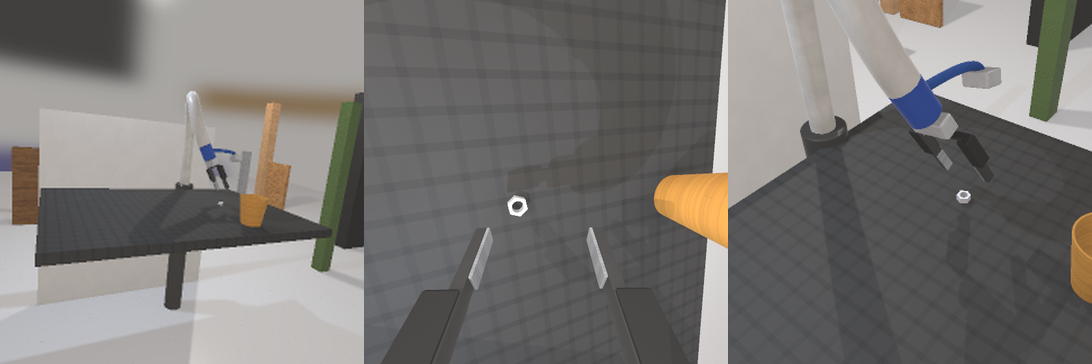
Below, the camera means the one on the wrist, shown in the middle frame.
**Question:** Compute the depth of the spot at pixel 451,161 in camera coordinates. Give it in cm. Digits only.
**Answer:** 15.3

**Question:** Need depth of the nut at pixel 519,211 from the camera. Give it in cm. Digits only.
**Answer:** 17.3

**Question:** Guess how far the cup at pixel 696,203 is from the lens. Give it in cm. Digits only.
**Answer:** 17.5

**Question:** Range to the spot at pixel 654,12 in cm? Digits only.
**Answer:** 19.1

